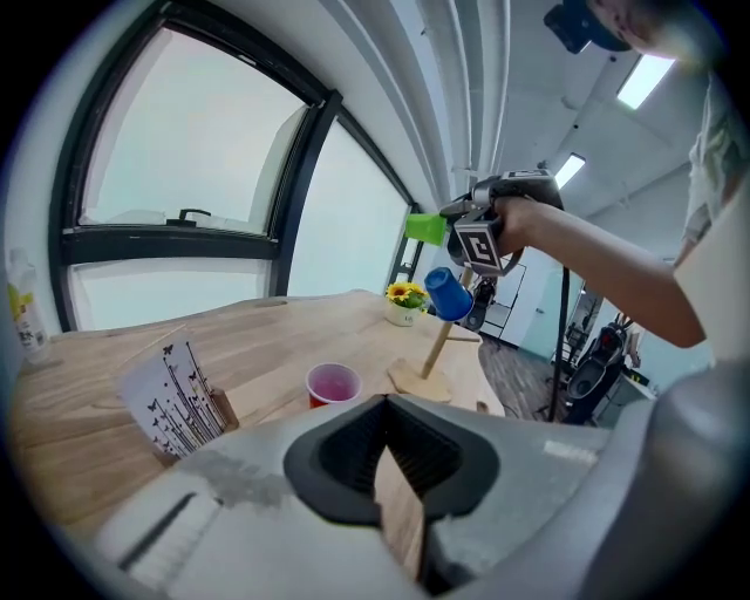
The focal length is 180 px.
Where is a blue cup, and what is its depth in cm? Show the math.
Pixel: (451, 300)
Opposite edges: (434, 305), (459, 283)
Apparent size = √((459 − 434)² + (305 − 283)²) = 33 px
Physical size ≈ 5.2 cm
Depth = focal length × physical size / apparent size = 180 × 5.2 / 33 = 28.4 cm
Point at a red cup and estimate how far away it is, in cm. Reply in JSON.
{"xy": [332, 382], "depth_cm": 24.6}
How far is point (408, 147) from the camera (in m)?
0.971
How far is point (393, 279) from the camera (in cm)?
234.7
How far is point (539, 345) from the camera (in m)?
2.855
